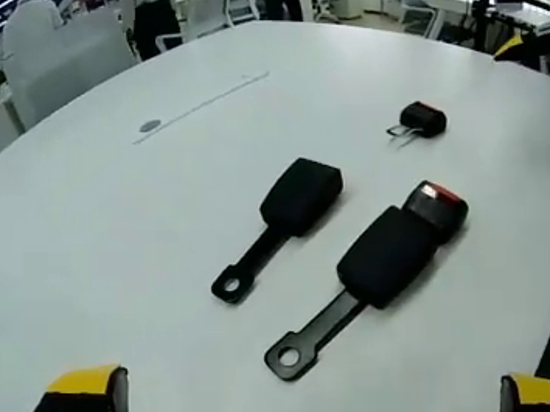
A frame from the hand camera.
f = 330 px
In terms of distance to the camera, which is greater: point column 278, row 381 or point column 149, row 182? point column 149, row 182
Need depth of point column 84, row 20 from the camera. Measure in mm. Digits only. 883
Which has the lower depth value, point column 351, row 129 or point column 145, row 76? point column 351, row 129
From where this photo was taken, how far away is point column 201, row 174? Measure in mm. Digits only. 380
